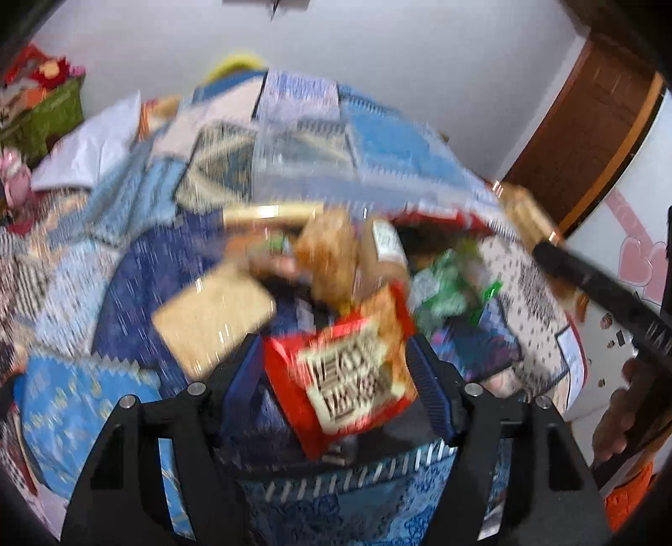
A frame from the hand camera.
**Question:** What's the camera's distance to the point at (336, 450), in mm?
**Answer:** Roughly 137 mm

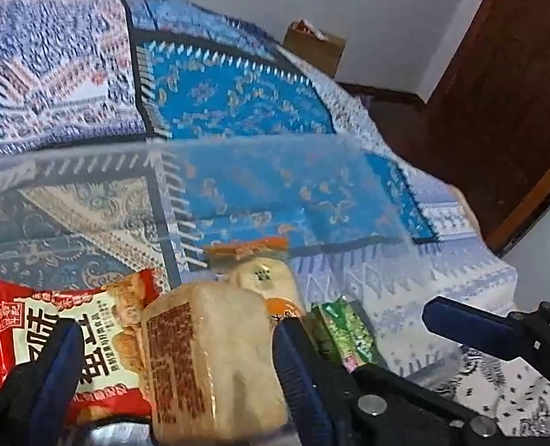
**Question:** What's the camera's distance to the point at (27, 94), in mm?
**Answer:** Roughly 278 mm

